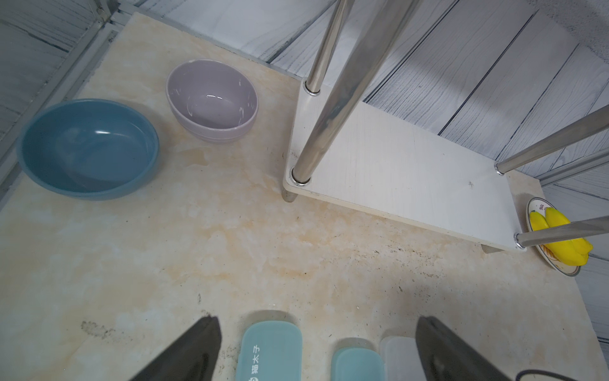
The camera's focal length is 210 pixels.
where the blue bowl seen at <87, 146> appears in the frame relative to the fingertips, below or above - Above
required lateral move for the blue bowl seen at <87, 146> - Left
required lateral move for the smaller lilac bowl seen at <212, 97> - Left
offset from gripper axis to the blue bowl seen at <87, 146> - 27cm to the left; 3cm up
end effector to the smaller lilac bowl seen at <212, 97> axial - 29cm
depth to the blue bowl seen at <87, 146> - 26cm
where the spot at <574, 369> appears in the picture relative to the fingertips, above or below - Below
